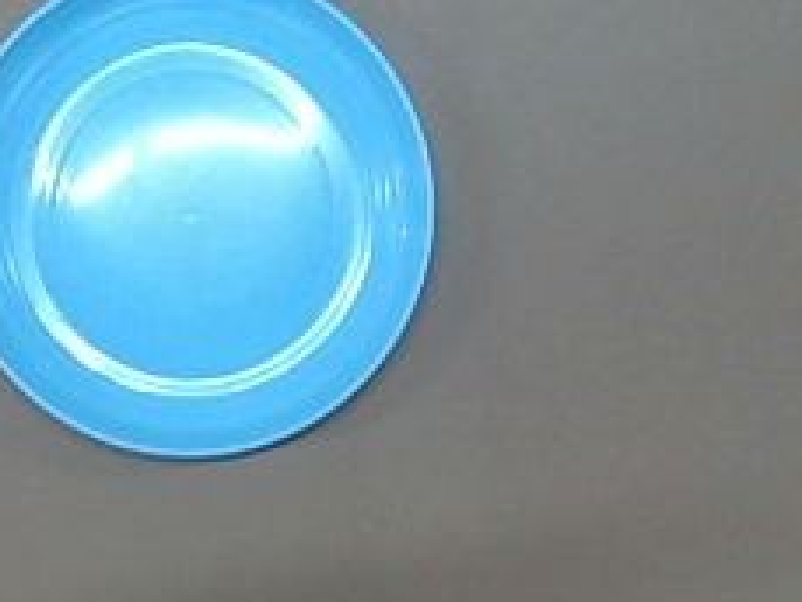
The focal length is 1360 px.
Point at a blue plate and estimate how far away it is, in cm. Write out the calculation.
Location: (190, 176)
Edge pixels: (15, 33), (362, 379)
Size in pixels = sqrt((362 - 15)**2 + (379 - 33)**2) = 490 px
Physical size ~ 19.6 cm
Distance from the camera = focal length * physical size / size in pixels = 1360 * 19.6 / 490 = 54.4 cm
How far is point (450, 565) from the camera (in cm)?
58.1
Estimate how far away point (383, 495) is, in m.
0.578
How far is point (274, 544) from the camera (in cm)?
58.1
